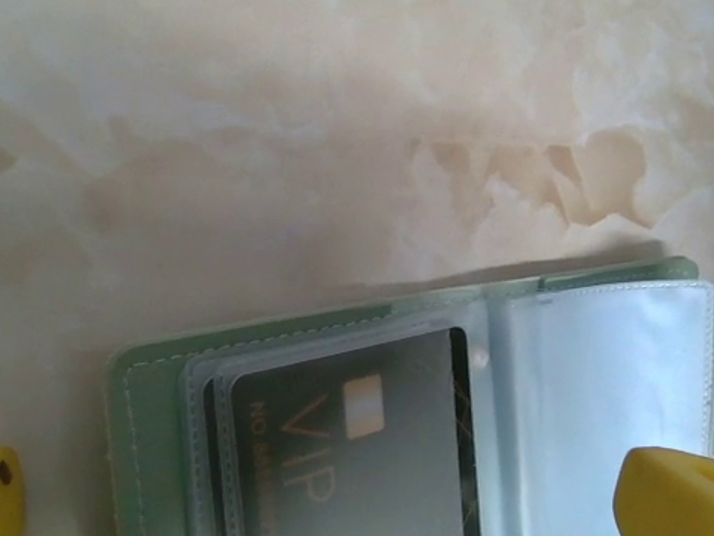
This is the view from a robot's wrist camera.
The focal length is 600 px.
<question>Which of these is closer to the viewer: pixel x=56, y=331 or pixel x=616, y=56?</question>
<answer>pixel x=56, y=331</answer>
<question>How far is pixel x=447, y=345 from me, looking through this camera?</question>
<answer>about 0.130m</answer>
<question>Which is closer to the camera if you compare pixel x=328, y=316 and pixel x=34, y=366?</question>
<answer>pixel x=34, y=366</answer>
